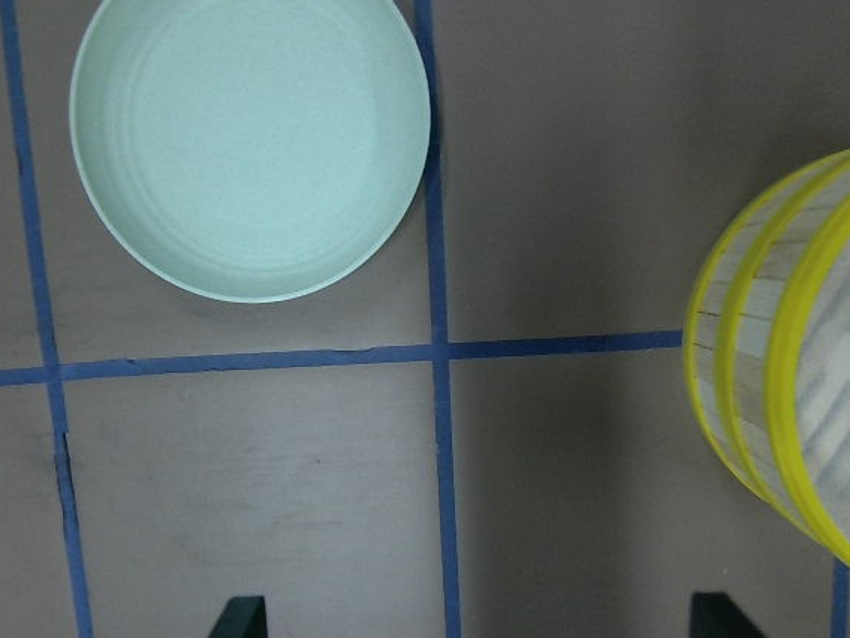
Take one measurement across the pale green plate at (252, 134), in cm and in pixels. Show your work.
Physical span ≈ 19.8 cm
Edge pixels: (74, 151), (425, 151)
Apparent span = 425 - 74 = 351 px
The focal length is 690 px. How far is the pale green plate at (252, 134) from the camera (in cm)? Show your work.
Distance = focal length · physical span / apparent span = 690 · 19.8 / 351 = 38.9 cm
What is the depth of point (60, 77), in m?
0.407
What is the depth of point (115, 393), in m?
0.433
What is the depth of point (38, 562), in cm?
45.1
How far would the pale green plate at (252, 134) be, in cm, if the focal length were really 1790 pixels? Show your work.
Distance = focal length · physical span / apparent span = 1790 · 19.8 / 351 = 101.0 cm
